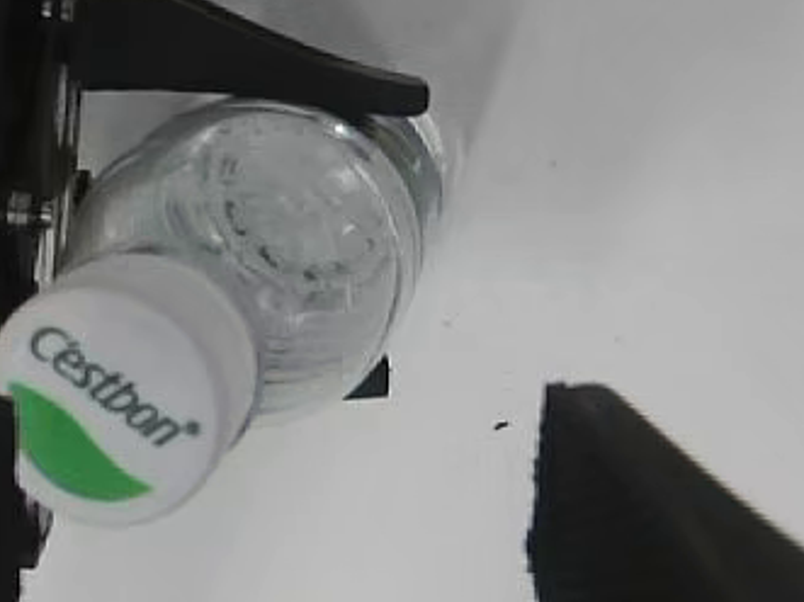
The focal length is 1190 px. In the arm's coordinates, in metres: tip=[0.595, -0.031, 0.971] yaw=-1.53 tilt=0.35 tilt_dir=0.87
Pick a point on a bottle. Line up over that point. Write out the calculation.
Bottle: pixel (244, 256)
Going straight down, the gripper lands at: (397, 288)
Gap right in the picture ≈ -0.023 m
Gap up in the picture ≈ 0.008 m
Picture right, in the arm's axes = (cos(yaw), sin(yaw)) = (cos(-1.53), sin(-1.53)) = (0.041, -0.999)
Picture up, in the arm's axes = (-sin(yaw), cos(yaw)) = (0.999, 0.041)
Move = gap right × picture right + gap up × picture up = -0.023 × (0.041, -0.999) + 0.008 × (0.999, 0.041) = (0.007, 0.023) m
New position = tip + move = (0.595, -0.031) + (0.007, 0.023) = (0.602, -0.008) m
Length of the move = √(0.007² + 0.023²) = 0.024 m
Lined up before the move (within 0.02 m)? 0.024 ≥ 0.02, so no
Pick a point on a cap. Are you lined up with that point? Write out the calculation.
Cap: pixel (125, 370)
Going straight down, the gripper lands at: (397, 288)
Gap right in the picture ≈ -0.020 m
Gap up in the picture ≈ 0.007 m, after correcting for the viewing angle (in raw pixels, the point is below the landing spot)
Picture right, in the arm's axes = (cos(yaw), sin(yaw)) = (cos(-1.53), sin(-1.53)) = (0.041, -0.999)
Picture up, in the arm's axes = (-sin(yaw), cos(yaw)) = (0.999, 0.041)
Move = gap right × picture right + gap up × picture up = -0.020 × (0.041, -0.999) + 0.007 × (0.999, 0.041) = (0.006, 0.020) m
New position = tip + move = (0.595, -0.031) + (0.006, 0.020) = (0.601, -0.011) m
Length of the move = √(0.006² + 0.020²) = 0.021 m
Lined up (within 0.02 m)? 0.021 ≥ 0.02, so no
